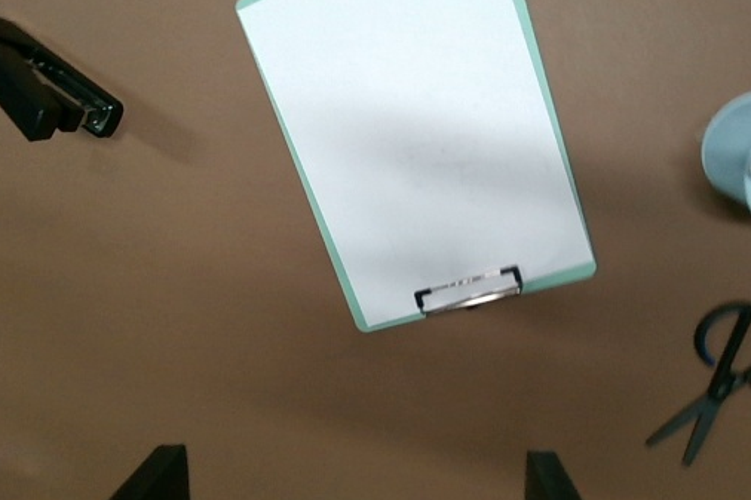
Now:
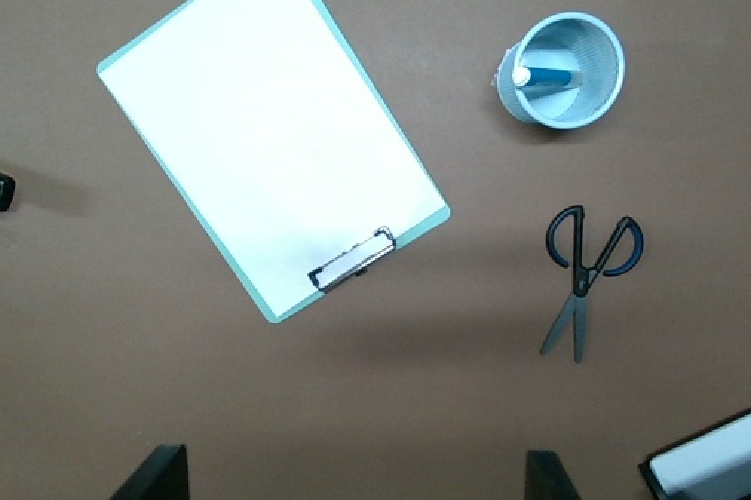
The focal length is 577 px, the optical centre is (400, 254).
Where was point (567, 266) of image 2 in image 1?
[711, 364]
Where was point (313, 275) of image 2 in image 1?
[420, 295]
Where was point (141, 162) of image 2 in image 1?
[262, 121]
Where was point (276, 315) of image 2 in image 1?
[368, 324]
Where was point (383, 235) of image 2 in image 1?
[511, 274]
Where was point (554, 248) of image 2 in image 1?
[703, 341]
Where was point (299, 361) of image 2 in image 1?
[378, 375]
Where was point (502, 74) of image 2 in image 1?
[719, 134]
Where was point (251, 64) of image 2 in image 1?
[414, 41]
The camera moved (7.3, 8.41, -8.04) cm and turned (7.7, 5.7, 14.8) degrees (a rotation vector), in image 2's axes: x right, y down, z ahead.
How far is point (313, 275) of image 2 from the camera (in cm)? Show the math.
Match in image 1: (420, 295)
Lens distortion: small
Without the rotation = (420, 295) rotated by (-7.7, -5.7, -14.8) degrees = (383, 374)
Disparity in y = 374 − 275 = 99 px
Pixels from centre = 374 − 254 = 120 px
Depth = (focal length × move down − pixels from centre × move ahead) ÷ disparity = (577 × 8.41 − 120 × (-8.04)) ÷ 99 = (4852.57 − (-964.8)) ÷ 99 = 5817.37 ÷ 99 = 58.8 cm
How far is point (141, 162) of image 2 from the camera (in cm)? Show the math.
Match in image 1: (262, 121)
Lens distortion: small
Without the rotation = (262, 121) rotated by (-7.7, -5.7, -14.8) degrees = (183, 244)
Disparity in y = 244 − 162 = 82 px
Pixels from centre = 244 − 254 = -10 px
Depth = (focal length × move down − pixels from centre × move ahead) ÷ disparity = (577 × 8.41 − (-10) × (-8.04)) ÷ 82 = (4852.57 − 80.4) ÷ 82 = 4772.17 ÷ 82 = 58.2 cm
